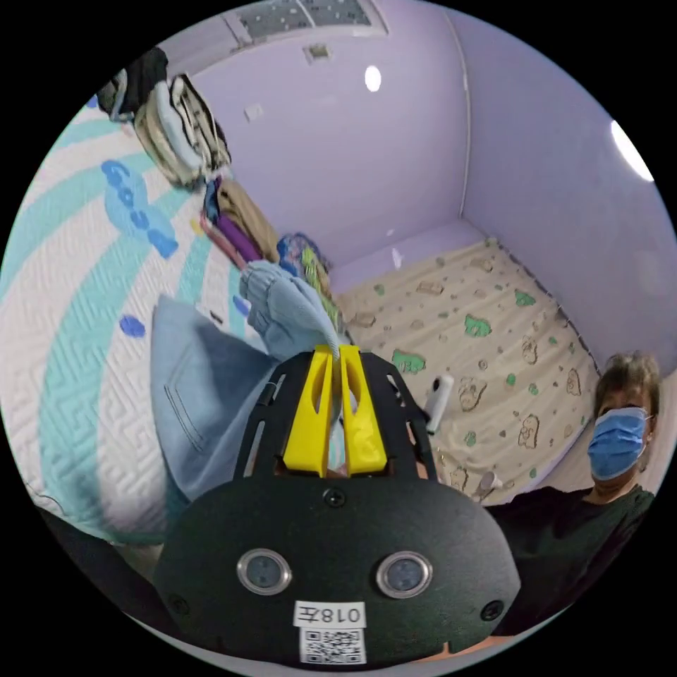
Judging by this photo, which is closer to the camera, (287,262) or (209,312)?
(209,312)

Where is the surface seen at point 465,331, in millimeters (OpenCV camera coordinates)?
(1077, -103, 1503)

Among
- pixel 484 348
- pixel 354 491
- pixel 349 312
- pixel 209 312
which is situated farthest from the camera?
pixel 349 312

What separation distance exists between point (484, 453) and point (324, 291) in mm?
1775

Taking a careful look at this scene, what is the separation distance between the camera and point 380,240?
218.0 centimetres

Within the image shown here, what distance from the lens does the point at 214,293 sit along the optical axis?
17.02 inches

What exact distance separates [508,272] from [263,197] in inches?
101.15

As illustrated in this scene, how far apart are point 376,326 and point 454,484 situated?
4.624 feet

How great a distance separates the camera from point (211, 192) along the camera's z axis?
506mm

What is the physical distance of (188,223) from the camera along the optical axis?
0.385 m

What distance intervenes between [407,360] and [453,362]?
1.253 ft

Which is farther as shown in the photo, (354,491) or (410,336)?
(410,336)

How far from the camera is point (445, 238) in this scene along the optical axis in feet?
6.753

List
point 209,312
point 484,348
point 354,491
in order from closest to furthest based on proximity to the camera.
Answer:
point 354,491 → point 209,312 → point 484,348

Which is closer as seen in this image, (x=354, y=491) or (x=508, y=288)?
(x=354, y=491)

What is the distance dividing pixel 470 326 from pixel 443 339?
30.3cm

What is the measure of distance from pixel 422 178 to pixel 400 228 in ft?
2.204

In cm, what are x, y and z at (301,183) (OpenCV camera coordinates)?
(-33.7, -138.8, 135.9)

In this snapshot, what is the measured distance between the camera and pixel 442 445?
121.8 cm

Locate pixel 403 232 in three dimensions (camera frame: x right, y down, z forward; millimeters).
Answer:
(781, -1388, 2174)

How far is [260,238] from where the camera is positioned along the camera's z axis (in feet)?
2.143

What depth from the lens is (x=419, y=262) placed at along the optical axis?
1.941 m

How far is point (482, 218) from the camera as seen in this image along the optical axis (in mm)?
1857
